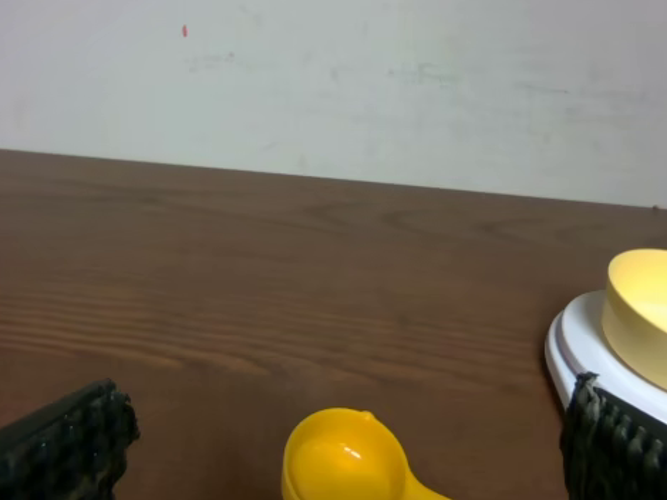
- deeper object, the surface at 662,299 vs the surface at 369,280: The surface at 369,280.
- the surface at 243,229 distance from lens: 483 millimeters.
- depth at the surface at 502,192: 607 millimeters.
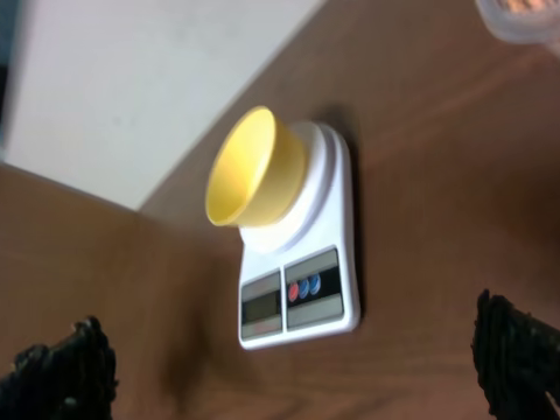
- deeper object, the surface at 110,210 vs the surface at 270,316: The surface at 110,210.
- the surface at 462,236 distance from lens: 237 millimeters.
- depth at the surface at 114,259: 1033 millimeters.
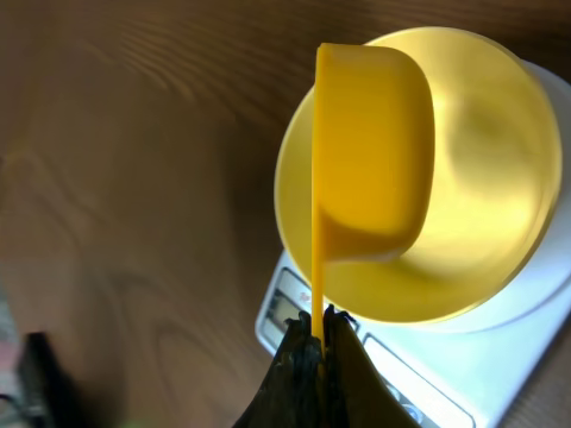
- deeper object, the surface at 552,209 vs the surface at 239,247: The surface at 239,247.
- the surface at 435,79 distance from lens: 159 millimeters.
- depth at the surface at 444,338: 185 millimeters.
